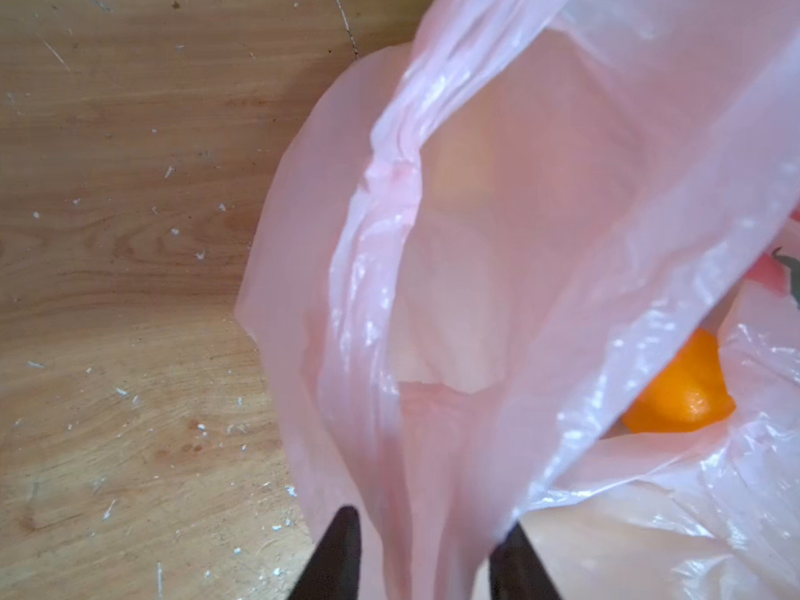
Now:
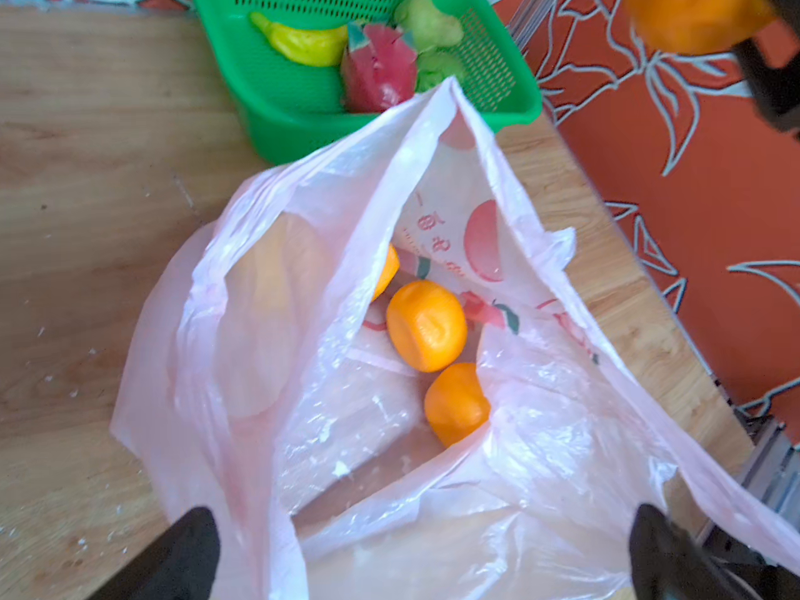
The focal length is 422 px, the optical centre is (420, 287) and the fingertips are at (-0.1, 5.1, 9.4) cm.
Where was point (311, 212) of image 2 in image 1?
[595, 32]
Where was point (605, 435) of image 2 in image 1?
out of view
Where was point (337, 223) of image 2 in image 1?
[655, 65]
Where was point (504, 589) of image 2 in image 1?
out of view
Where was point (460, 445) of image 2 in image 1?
[659, 441]
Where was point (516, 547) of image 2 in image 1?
out of view
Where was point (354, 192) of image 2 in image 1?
out of view
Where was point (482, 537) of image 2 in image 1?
[670, 571]
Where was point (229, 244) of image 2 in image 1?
[445, 76]
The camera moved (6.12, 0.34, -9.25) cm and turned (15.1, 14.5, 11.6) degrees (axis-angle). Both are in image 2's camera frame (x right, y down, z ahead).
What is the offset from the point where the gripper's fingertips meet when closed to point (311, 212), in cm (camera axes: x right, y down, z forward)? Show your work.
In image 1: (595, 32)
Lens distortion: small
Corrected for the turn = (595, 32) rotated by (-15.1, -14.5, -11.6) degrees = (432, 160)
Shift in x = 432 - 311 = 121 px
Pixels from centre = 432 - 420 = 12 px
Depth = (focal length * move right - pixels from centre * move ahead) / shift = (422 * 6.12 - 12 * (-9.25)) / 121 = (2582.64 - (-111)) / 121 = 2693.64 / 121 = 22.3 cm
Right of the camera ~ -5.8 cm
Down from the camera ~ -3.7 cm
Offset = (right, down, depth) - fingertips = (-5.8, -3.7, 22.3) - (-0.1, 5.1, 9.4) = (-5.7, -8.8, 12.9) cm
Between the fingers? no
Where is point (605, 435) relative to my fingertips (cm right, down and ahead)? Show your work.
In image 1: out of view, so can't triangulate
Depth by eye ~ 31.0 cm
Right of the camera ~ 13.6 cm
Down from the camera ~ 10.2 cm
Offset = (right, down, depth) - fingertips = (13.6, 10.2, 31.0) - (-0.1, 5.1, 9.4) = (13.7, 5.1, 21.6) cm
Between the fingers? no
